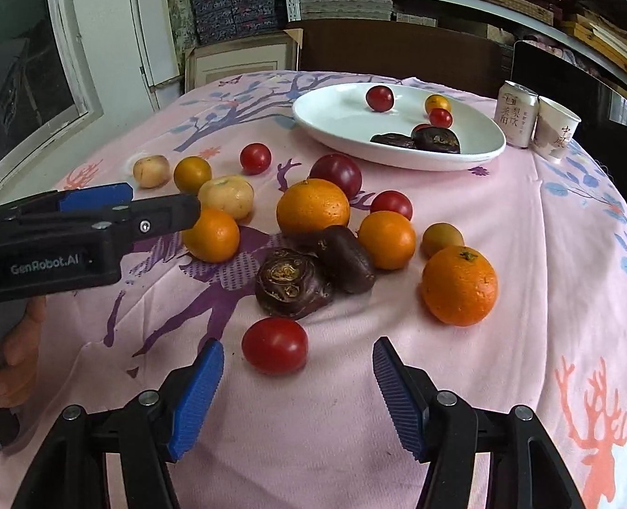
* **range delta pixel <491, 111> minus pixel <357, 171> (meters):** 0.20
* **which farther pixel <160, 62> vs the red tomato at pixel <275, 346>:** pixel <160, 62>
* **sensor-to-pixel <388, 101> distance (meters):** 0.33
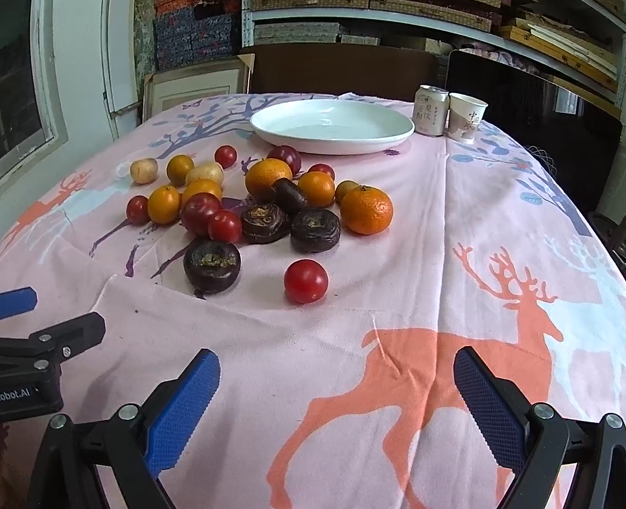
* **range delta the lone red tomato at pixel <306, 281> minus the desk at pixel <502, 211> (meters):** -0.09
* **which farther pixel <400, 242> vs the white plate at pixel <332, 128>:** white plate at pixel <332, 128>
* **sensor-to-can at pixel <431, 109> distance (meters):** 0.44
